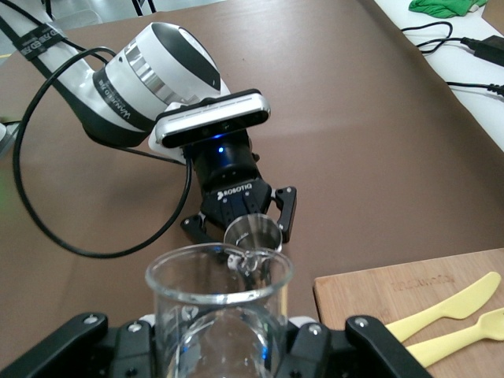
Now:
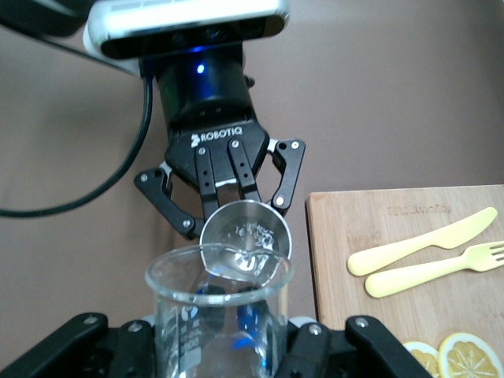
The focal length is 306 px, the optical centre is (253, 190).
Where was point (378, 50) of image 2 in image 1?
[358, 147]
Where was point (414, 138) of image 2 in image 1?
[405, 216]
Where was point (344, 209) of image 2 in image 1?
[349, 289]
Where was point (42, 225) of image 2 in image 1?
hidden
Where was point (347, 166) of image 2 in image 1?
[348, 249]
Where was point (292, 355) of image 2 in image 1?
on the gripper
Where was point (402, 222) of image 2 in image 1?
[408, 296]
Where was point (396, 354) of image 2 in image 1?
on the gripper
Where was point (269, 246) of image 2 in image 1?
hidden
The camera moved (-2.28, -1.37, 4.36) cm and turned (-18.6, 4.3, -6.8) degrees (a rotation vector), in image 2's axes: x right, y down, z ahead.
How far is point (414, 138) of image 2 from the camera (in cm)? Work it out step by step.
Match in image 1: (405, 216)
Lens distortion: small
Without the rotation = (405, 216) rotated by (18.6, -4.3, 6.8) degrees = (381, 133)
Parallax in x = 381 - 414 = -33 px
Pixels from centre = 381 - 253 = 128 px
Depth = (focal length · move right - pixels from centre · move ahead) / parallax = (306 · (-2.28) - 128 · 4.36) / (-33) = (-697.68 - 558.08) / (-33) = -1255.76 / (-33) = 38.1 cm
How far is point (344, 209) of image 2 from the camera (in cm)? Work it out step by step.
Match in image 1: (349, 289)
Lens distortion: small
Without the rotation = (349, 289) rotated by (18.6, -4.3, 6.8) degrees = (314, 194)
Parallax in x = 314 - 344 = -30 px
Pixels from centre = 314 - 253 = 61 px
Depth = (focal length · move right - pixels from centre · move ahead) / parallax = (306 · (-2.28) - 61 · 4.36) / (-30) = (-697.68 - 265.96) / (-30) = -963.64 / (-30) = 32.1 cm
